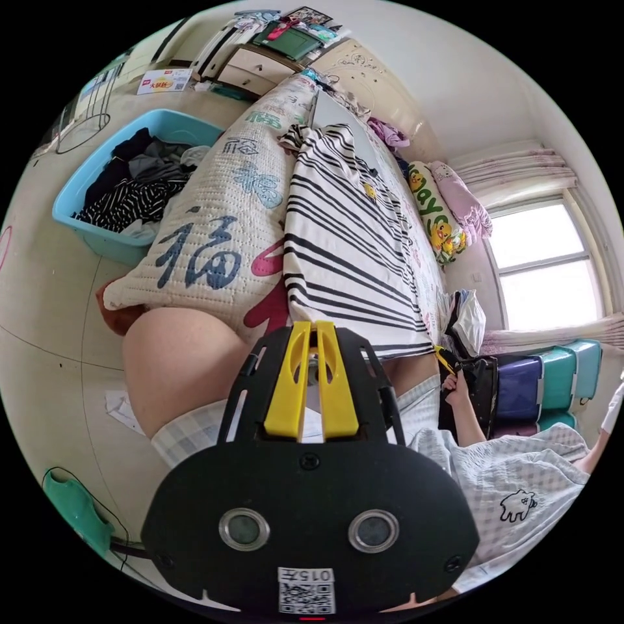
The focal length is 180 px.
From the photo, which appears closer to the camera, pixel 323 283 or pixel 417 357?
pixel 323 283

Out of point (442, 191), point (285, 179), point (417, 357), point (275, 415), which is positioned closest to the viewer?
point (275, 415)

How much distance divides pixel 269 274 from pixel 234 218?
8.6 centimetres

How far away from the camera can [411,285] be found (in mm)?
632

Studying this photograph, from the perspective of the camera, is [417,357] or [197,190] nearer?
[197,190]

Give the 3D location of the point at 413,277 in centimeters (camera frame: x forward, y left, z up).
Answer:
(65.8, -39.6, 16.4)

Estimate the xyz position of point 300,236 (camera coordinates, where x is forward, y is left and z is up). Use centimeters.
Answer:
(24.7, 1.9, 11.8)

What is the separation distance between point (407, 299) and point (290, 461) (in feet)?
1.88

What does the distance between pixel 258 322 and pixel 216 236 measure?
0.11 metres

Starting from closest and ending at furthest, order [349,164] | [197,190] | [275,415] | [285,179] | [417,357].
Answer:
[275,415] → [197,190] → [285,179] → [349,164] → [417,357]

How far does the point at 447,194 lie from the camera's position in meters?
1.09

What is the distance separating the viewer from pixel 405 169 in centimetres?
138.3

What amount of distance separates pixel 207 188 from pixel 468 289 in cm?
212.8

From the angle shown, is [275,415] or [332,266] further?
[332,266]

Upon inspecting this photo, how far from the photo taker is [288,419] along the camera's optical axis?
6.4 centimetres

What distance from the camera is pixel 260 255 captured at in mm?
208

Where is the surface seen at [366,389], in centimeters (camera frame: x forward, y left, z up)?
(7.4, -2.3, -3.1)

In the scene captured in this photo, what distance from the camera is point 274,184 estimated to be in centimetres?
24.8

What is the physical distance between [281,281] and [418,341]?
556 mm

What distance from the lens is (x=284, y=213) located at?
257mm

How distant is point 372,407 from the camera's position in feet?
0.22

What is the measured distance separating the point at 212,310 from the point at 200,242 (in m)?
0.08

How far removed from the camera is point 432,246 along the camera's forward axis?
4.496 feet
